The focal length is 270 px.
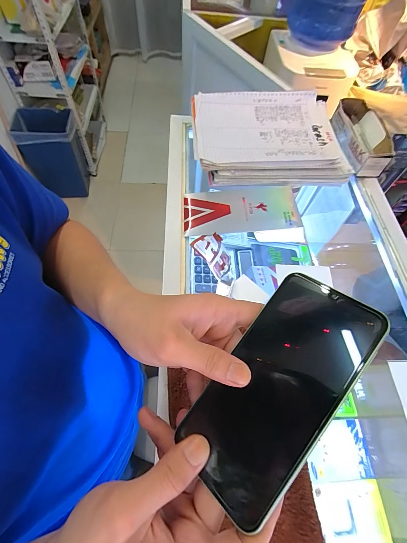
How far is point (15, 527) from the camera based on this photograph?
0.794ft

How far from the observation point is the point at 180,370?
0.315 metres

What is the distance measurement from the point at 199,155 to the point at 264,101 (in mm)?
215

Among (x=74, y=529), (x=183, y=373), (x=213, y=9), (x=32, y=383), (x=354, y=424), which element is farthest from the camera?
(x=213, y=9)

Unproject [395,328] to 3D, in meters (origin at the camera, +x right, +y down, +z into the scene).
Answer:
(0.475, 0.141, 0.663)

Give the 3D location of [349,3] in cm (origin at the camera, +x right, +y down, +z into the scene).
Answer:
(55.2, -101.6, 102.0)

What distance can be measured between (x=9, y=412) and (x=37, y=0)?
70.23 inches

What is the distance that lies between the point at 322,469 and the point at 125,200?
204.7 centimetres

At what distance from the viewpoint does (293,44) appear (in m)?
1.124

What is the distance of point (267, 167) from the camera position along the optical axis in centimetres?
46.6

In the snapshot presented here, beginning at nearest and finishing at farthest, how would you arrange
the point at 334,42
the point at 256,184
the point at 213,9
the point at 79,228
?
the point at 79,228, the point at 256,184, the point at 334,42, the point at 213,9

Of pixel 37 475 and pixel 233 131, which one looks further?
pixel 233 131

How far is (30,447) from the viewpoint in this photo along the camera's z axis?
234 millimetres

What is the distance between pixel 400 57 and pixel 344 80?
0.442m

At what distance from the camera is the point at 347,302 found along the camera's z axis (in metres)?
0.188

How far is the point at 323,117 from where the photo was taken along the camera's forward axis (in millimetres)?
538

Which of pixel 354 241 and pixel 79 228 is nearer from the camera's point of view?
pixel 79 228

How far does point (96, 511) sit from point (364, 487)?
55.3cm

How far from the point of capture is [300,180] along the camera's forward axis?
48.2cm

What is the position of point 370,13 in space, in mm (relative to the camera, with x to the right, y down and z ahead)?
(736, -1140, 1188)

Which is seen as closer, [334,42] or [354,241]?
[354,241]

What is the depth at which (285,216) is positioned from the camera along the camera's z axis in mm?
428

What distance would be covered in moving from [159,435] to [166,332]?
8.4 cm
